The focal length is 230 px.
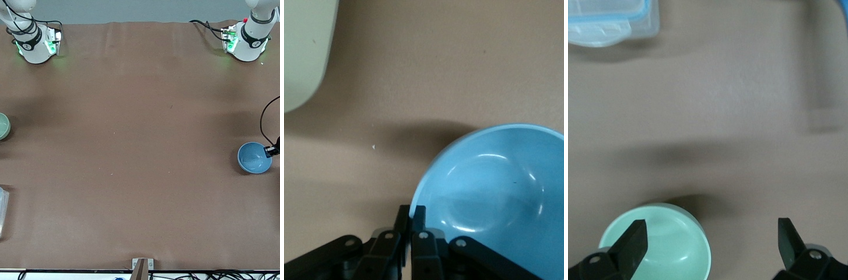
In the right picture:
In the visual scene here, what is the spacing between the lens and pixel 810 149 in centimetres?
29.4

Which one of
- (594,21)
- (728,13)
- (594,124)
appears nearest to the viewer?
(594,21)

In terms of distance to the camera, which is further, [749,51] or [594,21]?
[749,51]

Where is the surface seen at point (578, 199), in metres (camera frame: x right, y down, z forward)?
(-0.174, 0.080, 0.317)

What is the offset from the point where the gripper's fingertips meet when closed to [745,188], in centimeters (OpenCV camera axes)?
(4.7, 0.6, 14.0)

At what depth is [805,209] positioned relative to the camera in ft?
0.991

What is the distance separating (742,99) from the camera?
29.2 cm

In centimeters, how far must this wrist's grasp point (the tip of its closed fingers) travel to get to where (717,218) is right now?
15.5

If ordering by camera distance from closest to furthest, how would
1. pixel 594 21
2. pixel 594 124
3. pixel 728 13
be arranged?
pixel 594 21
pixel 728 13
pixel 594 124

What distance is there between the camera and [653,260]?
0.314 meters

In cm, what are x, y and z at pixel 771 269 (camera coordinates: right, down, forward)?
(9.1, 18.6, 31.3)

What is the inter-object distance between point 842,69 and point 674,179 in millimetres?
266

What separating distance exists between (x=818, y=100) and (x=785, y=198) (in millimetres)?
139

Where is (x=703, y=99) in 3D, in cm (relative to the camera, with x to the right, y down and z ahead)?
(-0.5, -5.3, 29.5)

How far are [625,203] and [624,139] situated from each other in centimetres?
8.7

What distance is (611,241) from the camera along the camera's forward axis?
28.6 centimetres

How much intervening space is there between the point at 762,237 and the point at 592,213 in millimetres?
236

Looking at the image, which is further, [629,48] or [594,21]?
[629,48]

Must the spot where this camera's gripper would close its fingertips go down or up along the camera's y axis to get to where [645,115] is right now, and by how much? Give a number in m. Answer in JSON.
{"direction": "up", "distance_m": 0.093}

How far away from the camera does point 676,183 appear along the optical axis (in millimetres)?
309

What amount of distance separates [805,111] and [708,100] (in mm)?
129

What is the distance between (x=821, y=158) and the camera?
294 millimetres

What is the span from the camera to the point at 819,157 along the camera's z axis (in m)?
0.294

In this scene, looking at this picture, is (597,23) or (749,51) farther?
(749,51)

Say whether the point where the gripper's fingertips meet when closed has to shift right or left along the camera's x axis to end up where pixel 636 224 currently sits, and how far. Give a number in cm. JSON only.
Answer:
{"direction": "left", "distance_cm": 4.7}

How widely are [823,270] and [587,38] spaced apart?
280 millimetres

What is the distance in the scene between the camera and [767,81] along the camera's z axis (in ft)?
0.946
